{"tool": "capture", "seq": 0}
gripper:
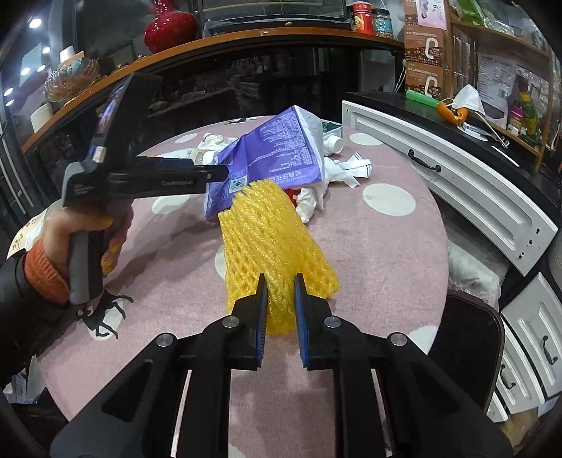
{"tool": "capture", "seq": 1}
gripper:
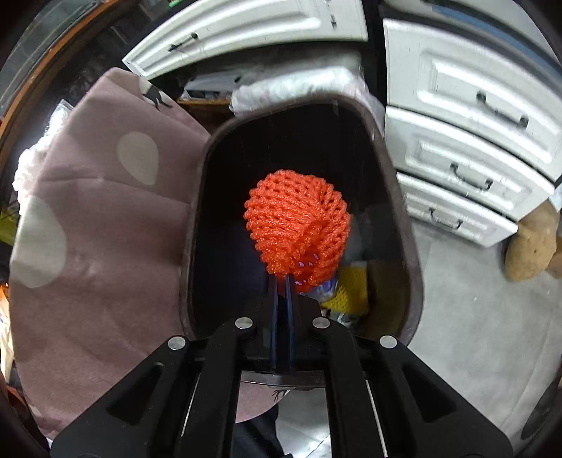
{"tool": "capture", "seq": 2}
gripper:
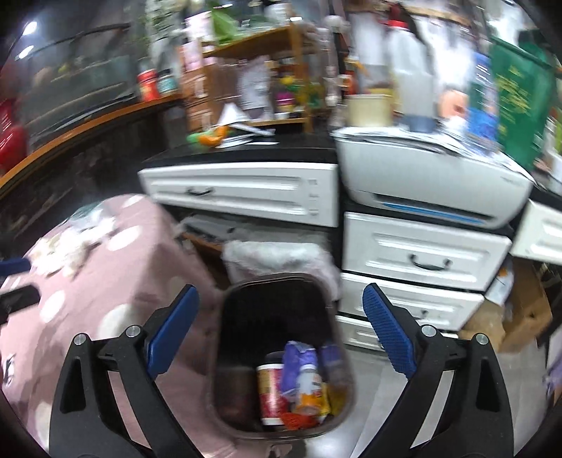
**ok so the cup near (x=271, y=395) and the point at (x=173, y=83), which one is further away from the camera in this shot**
point at (x=173, y=83)

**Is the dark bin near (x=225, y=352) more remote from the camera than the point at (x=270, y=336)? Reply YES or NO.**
NO

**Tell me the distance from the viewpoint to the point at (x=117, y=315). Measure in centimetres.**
16.3

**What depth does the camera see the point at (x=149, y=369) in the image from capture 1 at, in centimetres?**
4.9

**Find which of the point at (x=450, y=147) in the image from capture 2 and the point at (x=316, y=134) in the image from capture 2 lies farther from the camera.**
point at (x=316, y=134) in the image from capture 2

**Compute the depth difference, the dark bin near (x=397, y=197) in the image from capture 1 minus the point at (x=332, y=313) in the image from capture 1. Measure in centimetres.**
-19.6

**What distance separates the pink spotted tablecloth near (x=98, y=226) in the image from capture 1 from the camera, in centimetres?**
12.7

